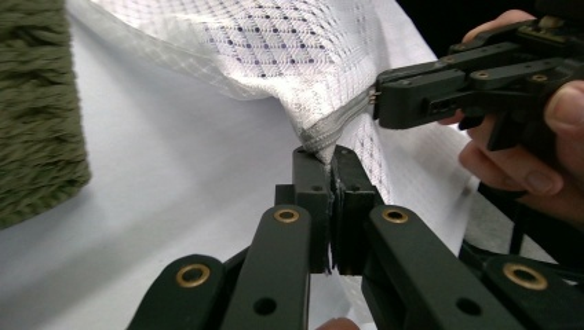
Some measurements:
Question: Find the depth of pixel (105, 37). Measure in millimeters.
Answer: About 167 mm.

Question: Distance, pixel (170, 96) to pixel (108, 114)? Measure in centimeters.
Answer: About 3.5 cm.

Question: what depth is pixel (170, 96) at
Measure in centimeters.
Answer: About 17.0 cm.

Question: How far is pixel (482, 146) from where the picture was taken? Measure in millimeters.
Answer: About 191 mm.

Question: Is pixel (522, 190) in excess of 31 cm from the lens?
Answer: No.

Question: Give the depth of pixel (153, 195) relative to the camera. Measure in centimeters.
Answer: About 13.2 cm.

